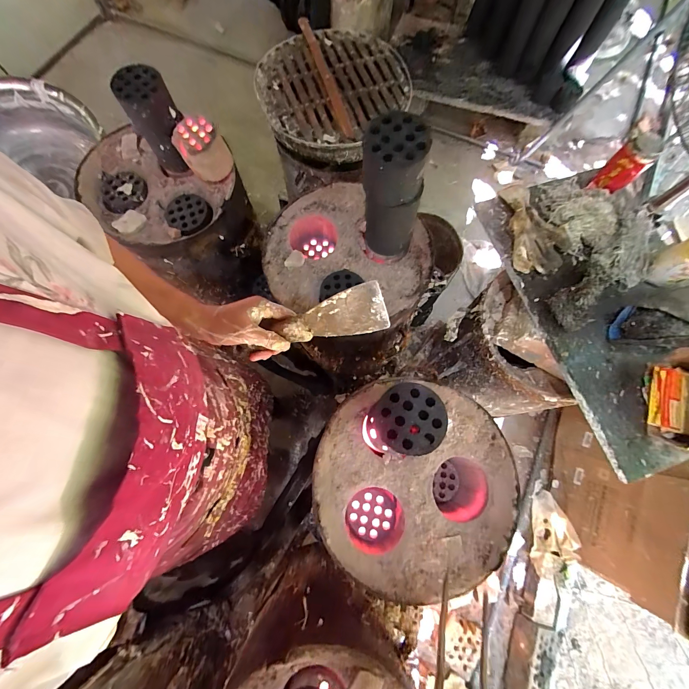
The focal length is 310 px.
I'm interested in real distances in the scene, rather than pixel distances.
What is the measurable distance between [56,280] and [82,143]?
1.214 m

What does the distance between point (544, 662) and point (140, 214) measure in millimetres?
1887

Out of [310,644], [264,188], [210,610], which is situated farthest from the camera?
[264,188]

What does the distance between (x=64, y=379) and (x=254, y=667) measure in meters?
0.575

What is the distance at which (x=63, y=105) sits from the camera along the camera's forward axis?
91.0 centimetres

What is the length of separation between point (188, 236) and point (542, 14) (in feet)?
8.089

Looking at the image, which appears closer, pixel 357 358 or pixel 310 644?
pixel 310 644

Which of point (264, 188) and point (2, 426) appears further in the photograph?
point (264, 188)

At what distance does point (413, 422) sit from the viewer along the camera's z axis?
434 mm

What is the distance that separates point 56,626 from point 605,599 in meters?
1.888

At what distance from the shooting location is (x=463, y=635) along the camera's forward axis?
42.91 inches

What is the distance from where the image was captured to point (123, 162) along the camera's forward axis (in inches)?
31.03

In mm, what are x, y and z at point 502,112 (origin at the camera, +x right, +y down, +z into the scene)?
(886, -1307, 1755)

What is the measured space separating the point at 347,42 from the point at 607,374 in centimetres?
101.0

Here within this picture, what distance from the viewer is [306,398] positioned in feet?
4.493

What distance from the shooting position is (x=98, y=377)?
0.221 meters

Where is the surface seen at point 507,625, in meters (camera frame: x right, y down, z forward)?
(0.621, 1.068, 1.187)

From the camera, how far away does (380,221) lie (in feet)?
1.860

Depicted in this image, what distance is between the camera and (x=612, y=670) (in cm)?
123.0

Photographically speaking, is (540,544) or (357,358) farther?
(540,544)

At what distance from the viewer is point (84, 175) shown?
74.9 cm

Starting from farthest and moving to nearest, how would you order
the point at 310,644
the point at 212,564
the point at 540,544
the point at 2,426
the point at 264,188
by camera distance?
the point at 264,188 → the point at 540,544 → the point at 212,564 → the point at 310,644 → the point at 2,426

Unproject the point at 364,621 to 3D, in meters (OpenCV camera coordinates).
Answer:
(0.037, 0.512, 0.578)
